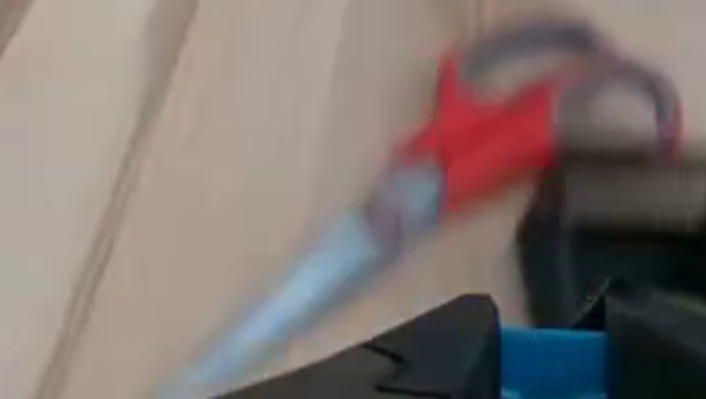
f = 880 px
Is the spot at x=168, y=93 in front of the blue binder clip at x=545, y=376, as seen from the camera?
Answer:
no
